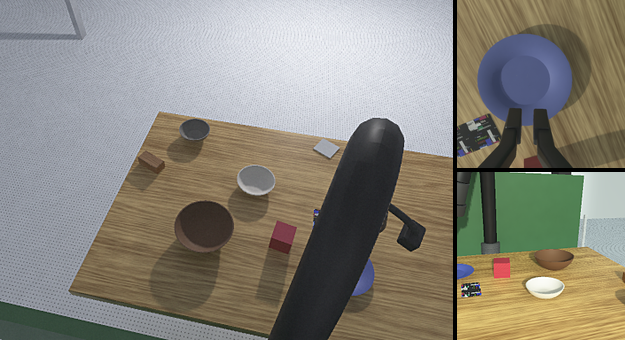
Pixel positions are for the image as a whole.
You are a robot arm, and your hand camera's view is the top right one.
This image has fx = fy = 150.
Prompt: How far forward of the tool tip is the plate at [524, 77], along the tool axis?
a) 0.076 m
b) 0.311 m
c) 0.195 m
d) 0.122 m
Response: d

